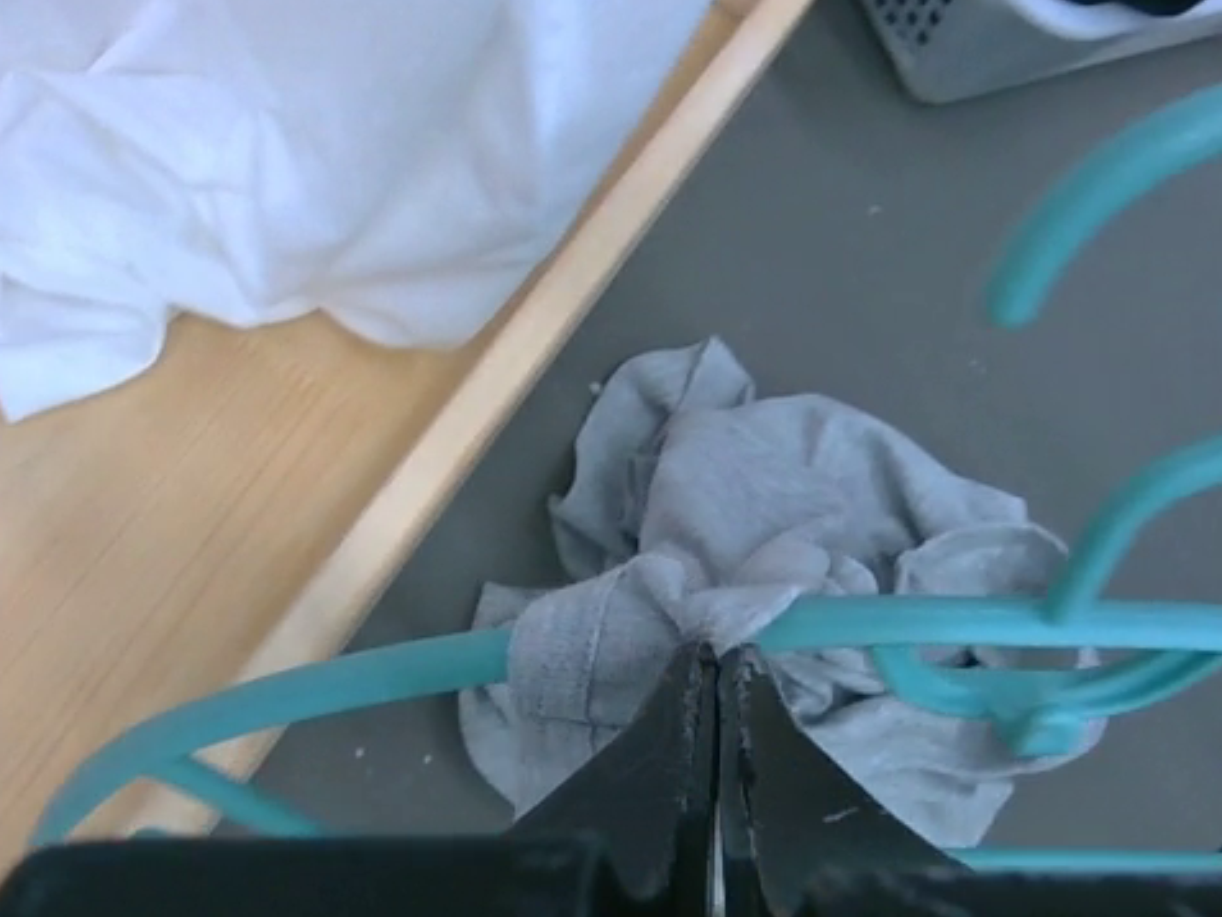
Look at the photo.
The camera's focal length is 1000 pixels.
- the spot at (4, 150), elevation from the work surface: 3.5 centimetres
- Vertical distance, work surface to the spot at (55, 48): 4.8 centimetres
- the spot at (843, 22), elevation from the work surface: 0.0 centimetres
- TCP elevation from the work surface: 20.5 centimetres
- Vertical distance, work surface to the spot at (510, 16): 18.5 centimetres
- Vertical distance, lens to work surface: 34.2 centimetres
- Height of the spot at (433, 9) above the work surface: 17.1 centimetres
